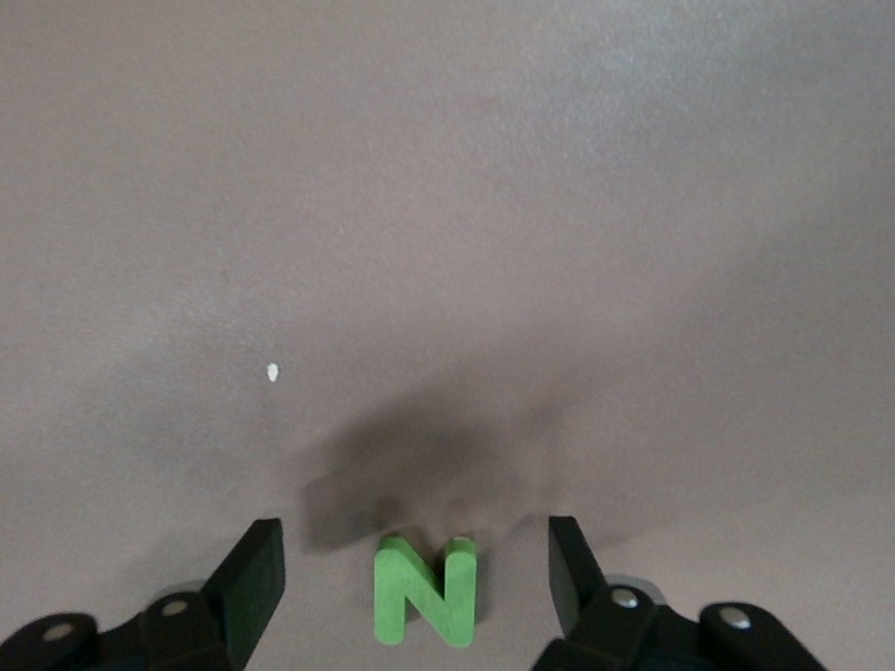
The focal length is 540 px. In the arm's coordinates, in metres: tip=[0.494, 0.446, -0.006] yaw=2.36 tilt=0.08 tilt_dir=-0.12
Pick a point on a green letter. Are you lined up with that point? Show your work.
Green letter: pixel (402, 576)
Where the gripper would land: (415, 534)
Gap right in the image ≈ -0.002 m
Gap up in the image ≈ -0.008 m
Image right, in the arm's axes = (cos(yaw), sin(yaw)) = (cos(2.36), sin(2.36)) = (-0.710, 0.704)
Image up, in the arm's axes = (-sin(yaw), cos(yaw)) = (-0.704, -0.710)
Move = gap right × image right + gap up × image up = -0.002 × (-0.710, 0.704) + (-0.008) × (-0.704, -0.710) = (0.007, 0.004) m
New position = tip + move = (0.494, 0.446) + (0.007, 0.004) = (0.501, 0.450) m
Distance to move = √(0.007² + 0.004²) = 0.008 m
Lined up (within 0.02 m)? 0.008 < 0.02, so yes
